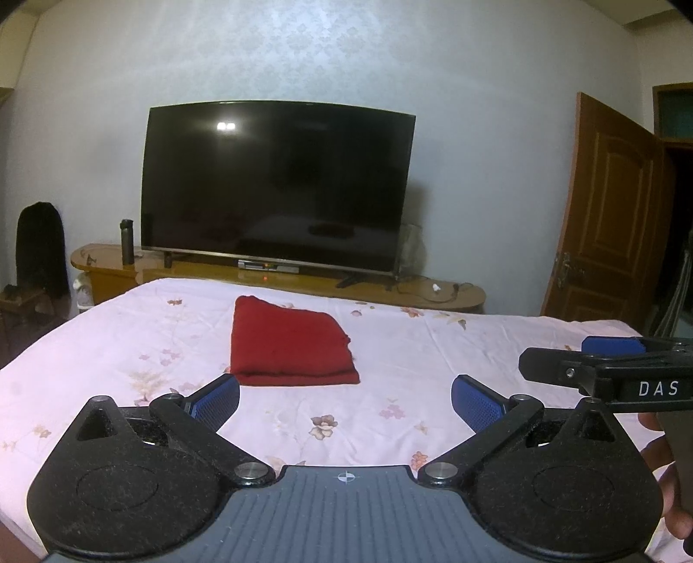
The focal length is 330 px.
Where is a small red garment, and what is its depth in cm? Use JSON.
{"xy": [277, 344], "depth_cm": 54.9}
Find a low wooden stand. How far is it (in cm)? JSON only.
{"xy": [111, 278], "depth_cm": 120.8}
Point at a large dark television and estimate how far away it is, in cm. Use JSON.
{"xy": [277, 182], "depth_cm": 124.5}
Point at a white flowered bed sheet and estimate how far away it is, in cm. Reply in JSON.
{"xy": [157, 339], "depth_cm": 54.3}
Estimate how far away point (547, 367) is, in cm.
14.0
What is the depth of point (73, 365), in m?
0.379
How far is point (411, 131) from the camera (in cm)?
116.8
